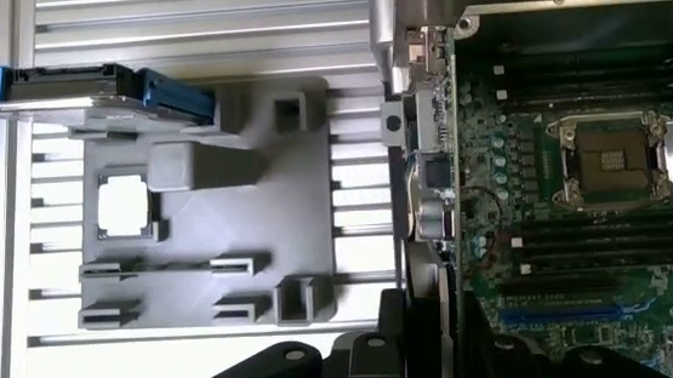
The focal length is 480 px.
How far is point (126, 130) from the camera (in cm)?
38.6
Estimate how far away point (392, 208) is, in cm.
40.7
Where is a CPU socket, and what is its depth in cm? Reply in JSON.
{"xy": [612, 153], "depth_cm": 38.3}
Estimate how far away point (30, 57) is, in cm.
44.1
